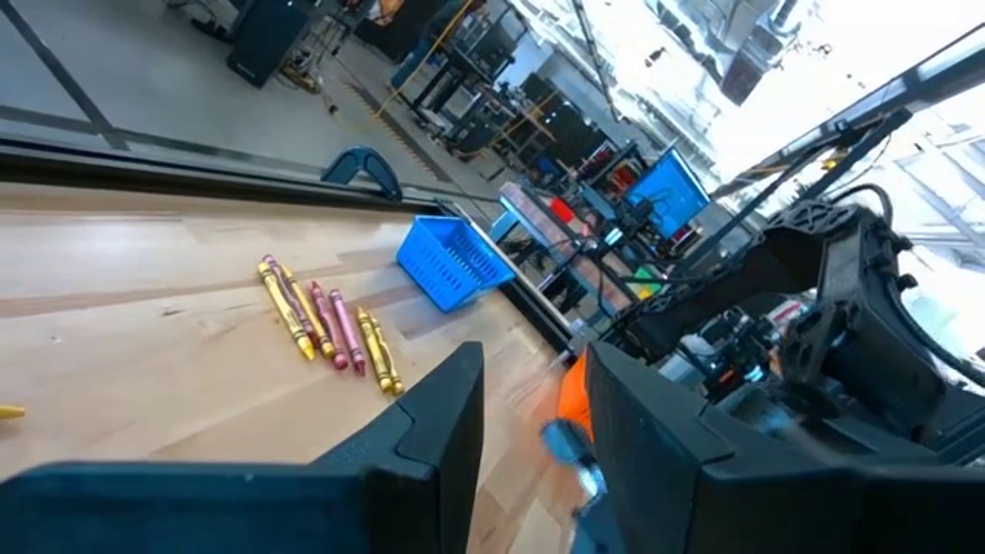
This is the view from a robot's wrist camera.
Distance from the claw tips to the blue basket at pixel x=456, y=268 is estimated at 17.5 inches.
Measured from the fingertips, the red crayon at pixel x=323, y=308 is 12.7 inches away.
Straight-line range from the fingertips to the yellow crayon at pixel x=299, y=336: 11.3 inches.
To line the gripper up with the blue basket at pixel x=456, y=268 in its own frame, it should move 2.2 inches left and 4.7 inches down.
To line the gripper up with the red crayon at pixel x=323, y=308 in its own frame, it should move 5.8 inches left and 4.0 inches down.
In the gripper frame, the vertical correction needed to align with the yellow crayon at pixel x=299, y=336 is 4.0 inches down.
